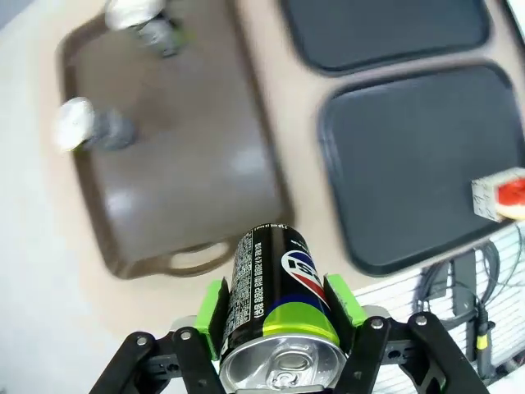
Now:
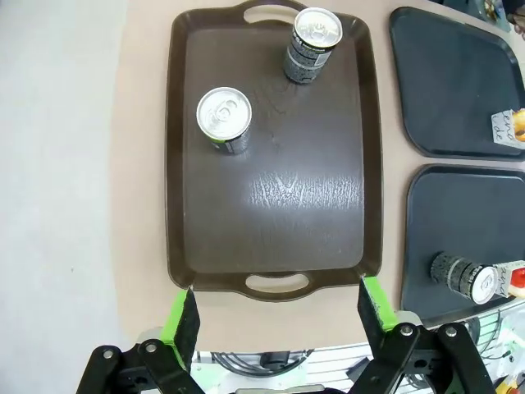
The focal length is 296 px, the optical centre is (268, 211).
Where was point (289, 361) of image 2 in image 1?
hidden
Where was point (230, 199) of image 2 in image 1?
[136, 188]
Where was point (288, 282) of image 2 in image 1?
[208, 253]
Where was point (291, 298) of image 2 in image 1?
[210, 268]
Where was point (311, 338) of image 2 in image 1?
hidden
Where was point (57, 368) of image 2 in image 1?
[73, 370]
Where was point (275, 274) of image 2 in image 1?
[195, 248]
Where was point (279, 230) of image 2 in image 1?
[186, 204]
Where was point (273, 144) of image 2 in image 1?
[156, 125]
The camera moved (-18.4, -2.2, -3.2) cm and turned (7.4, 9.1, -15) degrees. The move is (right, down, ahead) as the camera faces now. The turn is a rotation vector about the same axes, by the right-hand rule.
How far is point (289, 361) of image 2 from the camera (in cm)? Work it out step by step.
Match in image 1: hidden, so can't triangulate
Depth ≈ 54.0 cm
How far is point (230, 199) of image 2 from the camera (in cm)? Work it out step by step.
Match in image 1: (136, 188)
Lens distortion: too large to triangulate
Depth ≈ 38.8 cm
